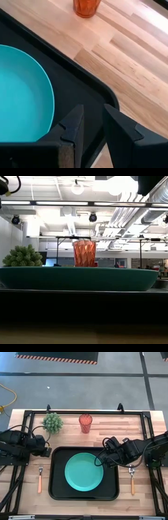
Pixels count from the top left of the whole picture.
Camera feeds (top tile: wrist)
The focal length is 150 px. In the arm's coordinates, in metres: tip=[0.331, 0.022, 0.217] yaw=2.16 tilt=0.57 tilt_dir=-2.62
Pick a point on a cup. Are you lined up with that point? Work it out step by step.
Cup: pixel (86, 7)
Where the gripper would land: (81, 114)
Gap right in the image ≈ 0.011 m
Gap up in the image ≈ 0.242 m
Image right, in the arm's axes = (cos(yaw), sin(yaw)) = (cos(2.16), sin(2.16)) = (-0.556, 0.831)
Image up, in the arm's axes = (-sin(yaw), cos(yaw)) = (-0.831, -0.556)
Move = gap right × image right + gap up × image up = 0.011 × (-0.556, 0.831) + 0.242 × (-0.831, -0.556) = (-0.207, -0.125) m
New position = tip + move = (0.331, 0.022) + (-0.207, -0.125) = (0.124, -0.103) m
Distance to move = √((-0.207)² + (-0.125)²) = 0.242 m
Lined up (within 0.02 m)? 0.242 ≥ 0.02, so no
